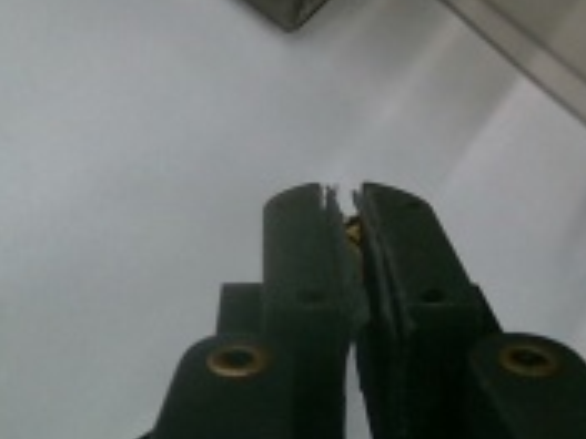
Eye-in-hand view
- Out of the surface at (158, 254) and the surface at (441, 437), which one is the farther away?
- That's the surface at (158, 254).
- the camera and the surface at (28, 1) more than 20 cm apart? (Y/N)
- N
- What depth does the camera see the surface at (547, 281) at in centimeters?
- Depth: 15.4 cm.
- Please estimate how far the surface at (384, 141) lies from the surface at (547, 281). Answer in centimeters.
- 4.5 cm or so.
- Based on this photo, what's the distance between the surface at (441, 437) and the surface at (158, 254) in centimeters?
- I'd say 7.6 cm.
- Length of the straight line joining the surface at (164, 251) and the surface at (28, 1) in centimeters?
- 6.3 cm or so.
